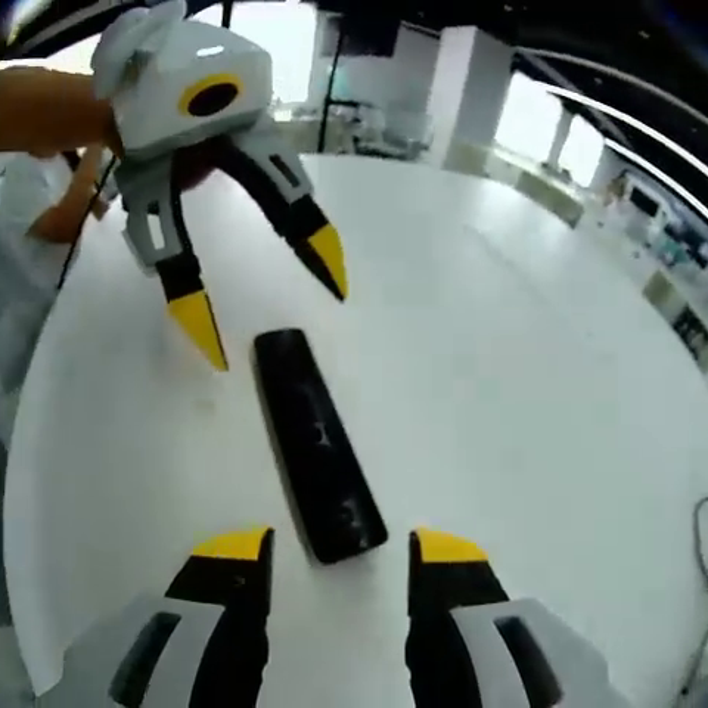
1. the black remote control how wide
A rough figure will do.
41 mm
